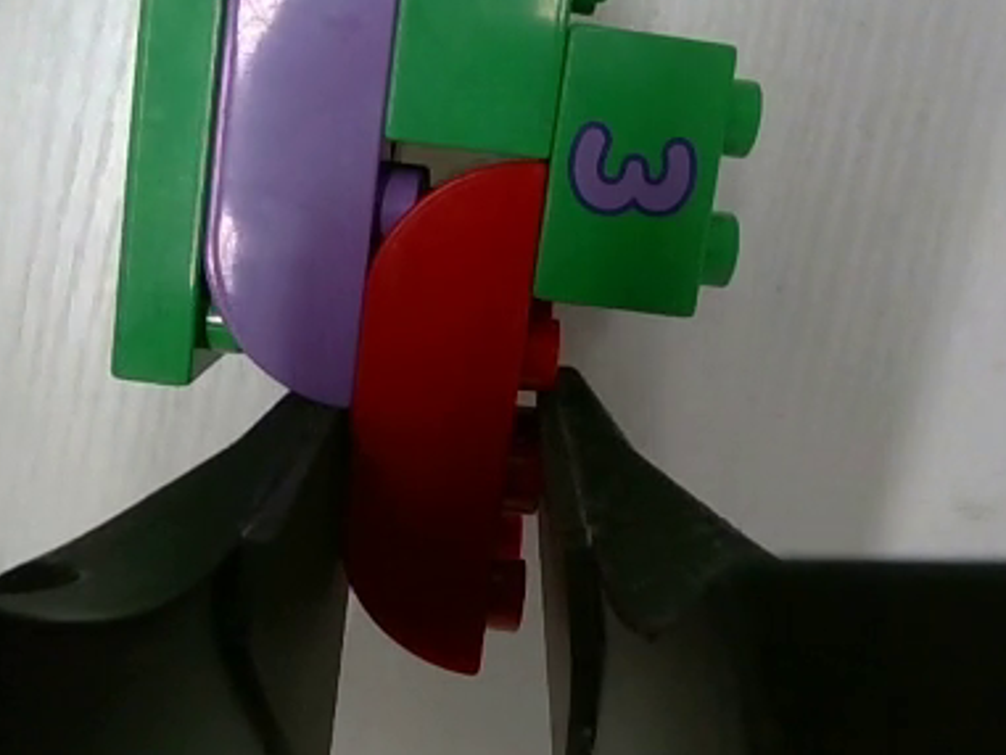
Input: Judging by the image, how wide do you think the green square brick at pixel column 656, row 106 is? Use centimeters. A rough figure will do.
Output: approx. 2 cm
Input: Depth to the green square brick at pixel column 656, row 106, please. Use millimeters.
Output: approx. 118 mm
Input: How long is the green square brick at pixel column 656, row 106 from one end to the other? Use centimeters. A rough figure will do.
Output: approx. 3 cm
